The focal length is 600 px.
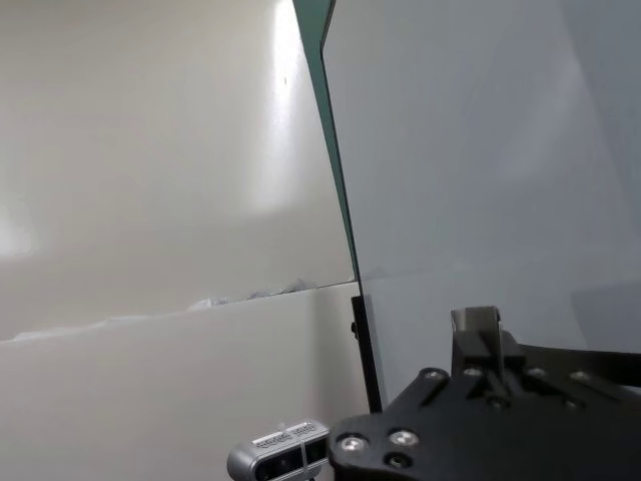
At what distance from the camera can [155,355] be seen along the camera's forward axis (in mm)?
1153

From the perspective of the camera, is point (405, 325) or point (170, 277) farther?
point (170, 277)

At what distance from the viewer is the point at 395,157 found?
2.192ft

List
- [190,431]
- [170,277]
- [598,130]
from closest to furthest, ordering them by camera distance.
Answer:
[598,130], [190,431], [170,277]

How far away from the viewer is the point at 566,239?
1.127 ft

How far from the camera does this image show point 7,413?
1.125 meters

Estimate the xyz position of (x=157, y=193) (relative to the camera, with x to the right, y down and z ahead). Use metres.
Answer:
(-0.395, -0.126, 1.403)

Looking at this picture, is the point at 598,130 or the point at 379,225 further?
the point at 379,225

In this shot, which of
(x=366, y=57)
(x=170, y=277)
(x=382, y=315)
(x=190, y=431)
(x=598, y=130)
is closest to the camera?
(x=598, y=130)

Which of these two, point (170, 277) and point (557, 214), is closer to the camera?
point (557, 214)

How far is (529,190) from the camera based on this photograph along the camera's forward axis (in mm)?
377

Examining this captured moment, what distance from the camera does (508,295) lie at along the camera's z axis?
0.430m

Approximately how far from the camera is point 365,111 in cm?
76.7

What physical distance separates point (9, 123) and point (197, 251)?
0.558 meters

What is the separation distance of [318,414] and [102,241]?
0.640m

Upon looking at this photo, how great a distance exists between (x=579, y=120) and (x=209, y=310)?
94.5cm

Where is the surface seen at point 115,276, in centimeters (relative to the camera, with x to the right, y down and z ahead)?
(-47.0, 6.1, 134.4)

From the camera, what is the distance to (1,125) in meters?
1.447

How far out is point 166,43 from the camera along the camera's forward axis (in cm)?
151.6

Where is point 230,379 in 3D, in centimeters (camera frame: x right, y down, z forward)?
(-18.3, 24.3, 113.0)

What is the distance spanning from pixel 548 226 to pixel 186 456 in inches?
36.20

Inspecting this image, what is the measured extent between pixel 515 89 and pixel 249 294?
3.336 ft

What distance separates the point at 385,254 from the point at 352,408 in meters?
0.439
